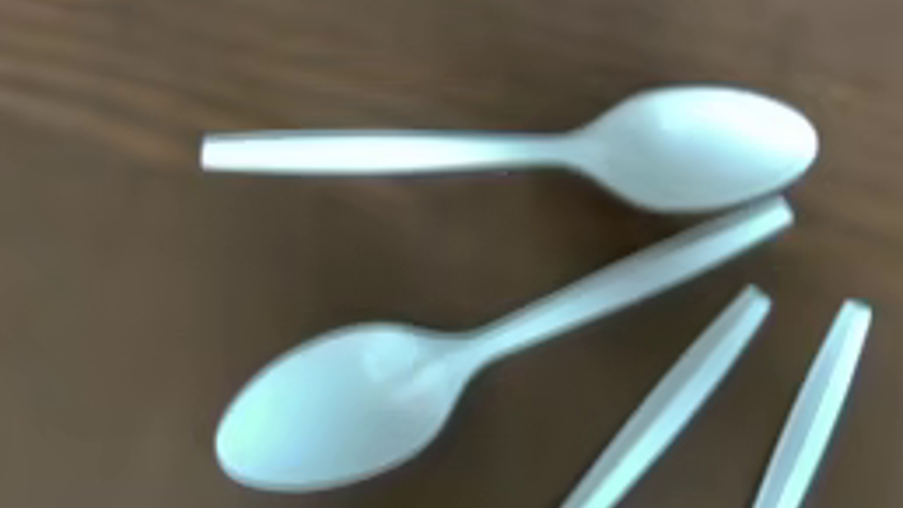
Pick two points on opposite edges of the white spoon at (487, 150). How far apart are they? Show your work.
Actual size ≈ 16.8 cm
Edges: (204, 150), (813, 150)
Size in pixels = 813 − 204 = 609 px
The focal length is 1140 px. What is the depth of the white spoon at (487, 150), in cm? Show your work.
Depth = focal length × actual size ÷ size in pixels = 1140 × 16.8 ÷ 609 = 31.4 cm
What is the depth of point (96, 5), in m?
0.33
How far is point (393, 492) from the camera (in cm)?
29.0
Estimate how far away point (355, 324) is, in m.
0.30
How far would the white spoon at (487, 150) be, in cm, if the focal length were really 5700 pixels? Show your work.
Depth = focal length × actual size ÷ size in pixels = 5700 × 16.8 ÷ 609 = 157.2 cm
